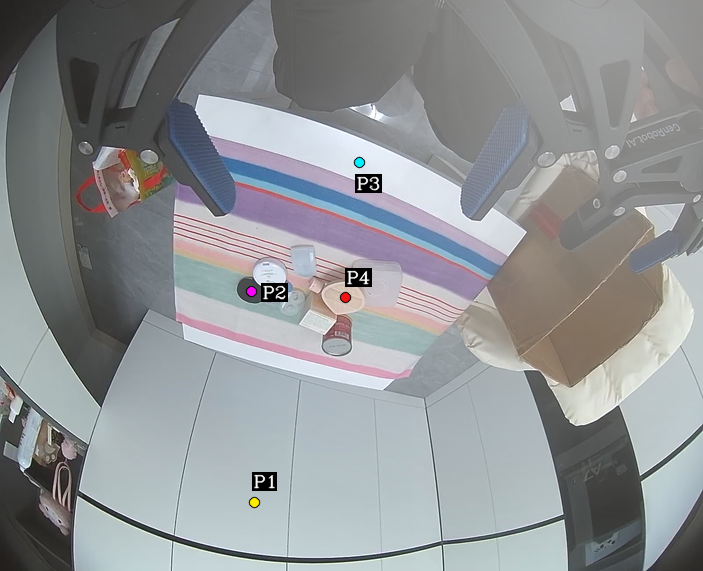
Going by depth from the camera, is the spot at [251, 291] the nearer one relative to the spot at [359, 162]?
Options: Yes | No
No
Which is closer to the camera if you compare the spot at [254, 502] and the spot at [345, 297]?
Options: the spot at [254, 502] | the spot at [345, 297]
the spot at [345, 297]
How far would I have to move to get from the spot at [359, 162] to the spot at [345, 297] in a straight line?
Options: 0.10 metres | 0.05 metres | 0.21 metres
0.21 metres
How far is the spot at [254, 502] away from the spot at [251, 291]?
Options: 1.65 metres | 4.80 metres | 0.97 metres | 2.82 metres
0.97 metres
